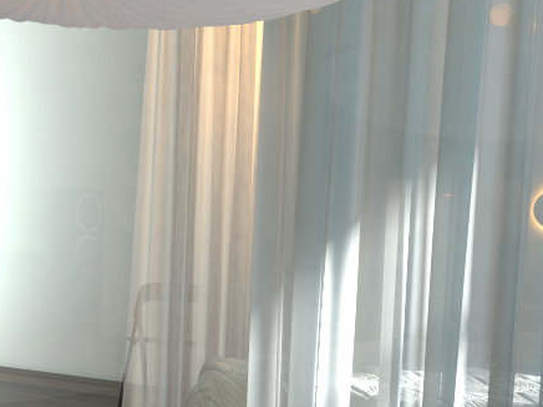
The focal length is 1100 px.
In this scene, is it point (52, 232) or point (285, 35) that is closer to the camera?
point (285, 35)

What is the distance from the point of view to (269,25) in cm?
334

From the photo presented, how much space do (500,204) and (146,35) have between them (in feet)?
4.34

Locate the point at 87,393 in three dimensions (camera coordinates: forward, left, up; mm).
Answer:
(3664, 619, -637)

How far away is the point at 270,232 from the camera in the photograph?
129 inches

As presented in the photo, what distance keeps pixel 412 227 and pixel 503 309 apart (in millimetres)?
346

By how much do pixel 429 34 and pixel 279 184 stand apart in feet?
1.99

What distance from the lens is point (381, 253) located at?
3076 mm

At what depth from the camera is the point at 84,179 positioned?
3.72 m

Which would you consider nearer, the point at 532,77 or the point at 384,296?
the point at 532,77

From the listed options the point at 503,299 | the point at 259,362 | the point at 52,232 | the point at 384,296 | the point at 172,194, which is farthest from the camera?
the point at 52,232

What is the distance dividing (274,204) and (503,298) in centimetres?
77

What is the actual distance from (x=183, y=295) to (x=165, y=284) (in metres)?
0.08

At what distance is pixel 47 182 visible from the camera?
381 cm

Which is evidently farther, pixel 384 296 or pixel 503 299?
pixel 384 296

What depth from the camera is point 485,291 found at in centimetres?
290

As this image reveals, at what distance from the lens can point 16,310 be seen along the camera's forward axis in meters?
3.87

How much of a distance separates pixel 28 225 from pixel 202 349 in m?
0.86

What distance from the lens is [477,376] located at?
2.89 meters

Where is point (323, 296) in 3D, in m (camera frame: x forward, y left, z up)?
(3.17, -0.15, -0.27)

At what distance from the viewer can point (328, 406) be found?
3139mm

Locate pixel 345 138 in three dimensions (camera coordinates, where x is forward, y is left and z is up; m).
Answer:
(3.17, -0.21, 0.18)

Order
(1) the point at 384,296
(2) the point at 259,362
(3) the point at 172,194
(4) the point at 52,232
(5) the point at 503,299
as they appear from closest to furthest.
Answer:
(5) the point at 503,299, (1) the point at 384,296, (2) the point at 259,362, (3) the point at 172,194, (4) the point at 52,232
